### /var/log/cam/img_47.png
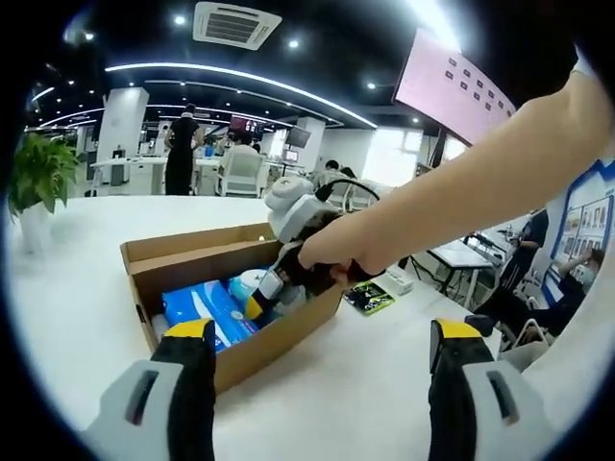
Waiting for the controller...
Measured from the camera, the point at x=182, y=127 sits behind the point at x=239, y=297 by 157.1 centimeters.
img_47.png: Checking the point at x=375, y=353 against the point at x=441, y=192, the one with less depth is the point at x=441, y=192.
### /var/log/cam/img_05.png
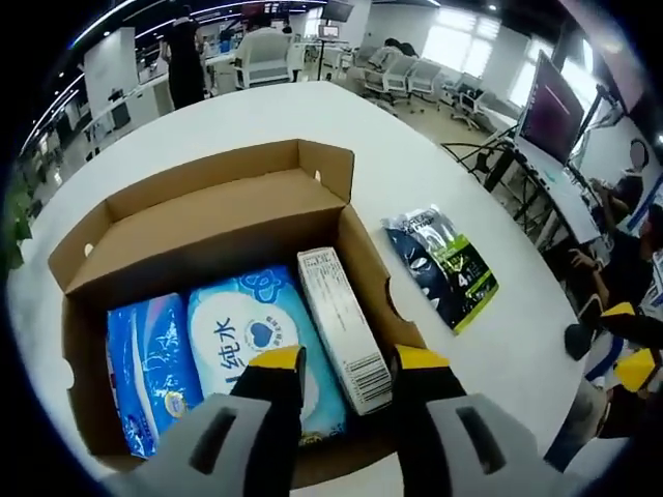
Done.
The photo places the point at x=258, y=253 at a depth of 15.2 centimeters.
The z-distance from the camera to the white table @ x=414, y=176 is 34.5 centimeters.
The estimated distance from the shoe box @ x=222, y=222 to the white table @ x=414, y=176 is 31.3 centimeters.
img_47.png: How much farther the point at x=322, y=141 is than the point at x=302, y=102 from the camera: 169.2 centimeters.
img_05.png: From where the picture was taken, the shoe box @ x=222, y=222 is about 13.4 centimeters away.
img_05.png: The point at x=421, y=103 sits 308.2 centimeters from the camera.
